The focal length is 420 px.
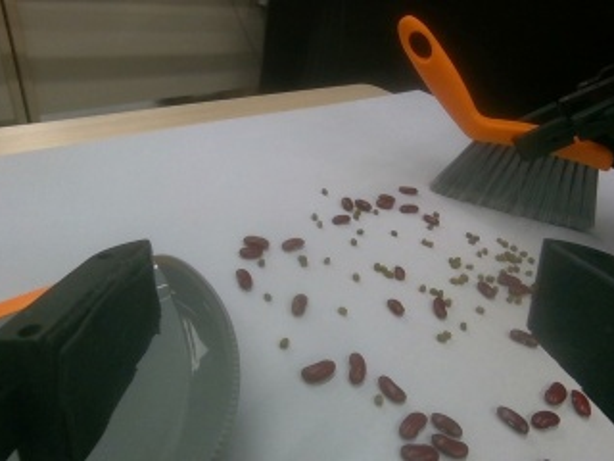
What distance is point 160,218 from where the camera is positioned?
0.284m

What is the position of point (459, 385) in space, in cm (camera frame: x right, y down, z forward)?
(7.8, 7.9, 21.4)

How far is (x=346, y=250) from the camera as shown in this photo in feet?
0.957

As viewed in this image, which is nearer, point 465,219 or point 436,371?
point 436,371

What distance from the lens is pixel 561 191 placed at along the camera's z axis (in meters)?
0.408

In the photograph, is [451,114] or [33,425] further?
[451,114]

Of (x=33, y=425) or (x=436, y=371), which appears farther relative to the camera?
(x=436, y=371)

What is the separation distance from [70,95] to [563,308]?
5.098 ft

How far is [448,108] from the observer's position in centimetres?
34.9

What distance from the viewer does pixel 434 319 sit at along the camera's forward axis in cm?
25.0

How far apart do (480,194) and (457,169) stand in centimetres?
4.4

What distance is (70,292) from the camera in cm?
6.6

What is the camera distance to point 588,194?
40.9cm

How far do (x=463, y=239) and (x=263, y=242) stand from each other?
161mm

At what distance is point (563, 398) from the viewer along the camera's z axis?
216mm

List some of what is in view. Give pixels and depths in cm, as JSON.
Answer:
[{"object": "brush", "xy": [455, 91], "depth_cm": 33.7}, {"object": "grey dustpan", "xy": [196, 385], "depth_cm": 18.7}]

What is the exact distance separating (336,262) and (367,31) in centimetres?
119.9

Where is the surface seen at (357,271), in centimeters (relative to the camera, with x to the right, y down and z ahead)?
(3.3, 2.7, 27.4)
